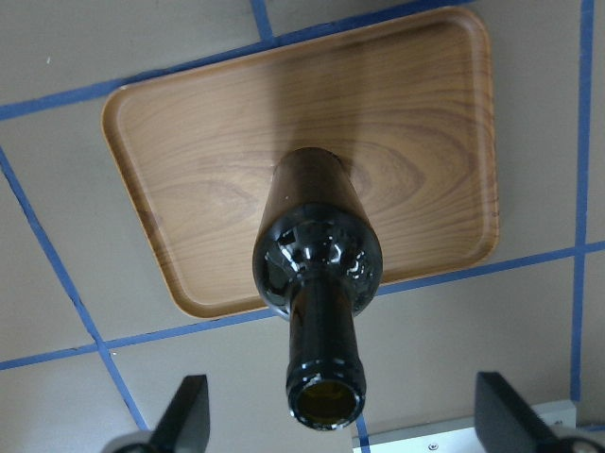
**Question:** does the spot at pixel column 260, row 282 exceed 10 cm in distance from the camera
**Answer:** Yes.

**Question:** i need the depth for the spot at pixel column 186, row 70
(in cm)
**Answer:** Roughly 34.3 cm from the viewpoint.

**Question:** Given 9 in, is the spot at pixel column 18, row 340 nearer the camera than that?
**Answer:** No.

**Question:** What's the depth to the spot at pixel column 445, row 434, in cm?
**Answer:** It's about 49.1 cm away.

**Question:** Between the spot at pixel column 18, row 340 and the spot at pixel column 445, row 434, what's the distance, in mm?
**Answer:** 467 mm

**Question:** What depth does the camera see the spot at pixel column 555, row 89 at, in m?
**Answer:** Somewhere near 0.357 m.

